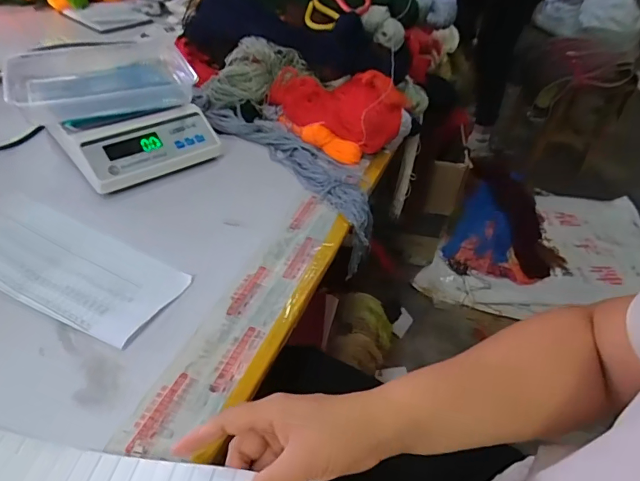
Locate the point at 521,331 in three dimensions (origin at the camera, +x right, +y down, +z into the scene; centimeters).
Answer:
(17.2, 7.8, 38.0)

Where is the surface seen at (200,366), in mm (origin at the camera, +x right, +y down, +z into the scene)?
(-116, 122, 431)

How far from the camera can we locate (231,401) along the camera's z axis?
0.405 meters

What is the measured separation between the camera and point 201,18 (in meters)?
0.844

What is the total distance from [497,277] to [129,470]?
1.228 m

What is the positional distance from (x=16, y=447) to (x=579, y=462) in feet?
1.380

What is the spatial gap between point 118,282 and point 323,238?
248mm

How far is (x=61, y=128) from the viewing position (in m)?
0.605

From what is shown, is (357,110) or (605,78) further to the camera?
(605,78)

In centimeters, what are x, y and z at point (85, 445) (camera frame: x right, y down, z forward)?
(-19.5, 17.0, 36.9)

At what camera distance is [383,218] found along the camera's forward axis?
1.290 m

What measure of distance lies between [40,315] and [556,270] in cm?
139.2

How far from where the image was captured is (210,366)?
1.417ft

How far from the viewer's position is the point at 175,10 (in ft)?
3.647

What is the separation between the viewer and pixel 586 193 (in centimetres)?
175.3

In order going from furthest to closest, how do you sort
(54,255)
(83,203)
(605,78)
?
(605,78)
(83,203)
(54,255)

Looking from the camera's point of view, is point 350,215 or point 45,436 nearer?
point 45,436

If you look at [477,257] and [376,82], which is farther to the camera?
[477,257]

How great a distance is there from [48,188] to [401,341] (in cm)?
90.2

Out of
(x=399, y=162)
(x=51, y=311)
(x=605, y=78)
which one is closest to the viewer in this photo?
(x=51, y=311)

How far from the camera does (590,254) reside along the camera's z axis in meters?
1.464

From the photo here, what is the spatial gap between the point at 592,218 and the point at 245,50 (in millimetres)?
1428

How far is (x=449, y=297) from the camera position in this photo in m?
1.308
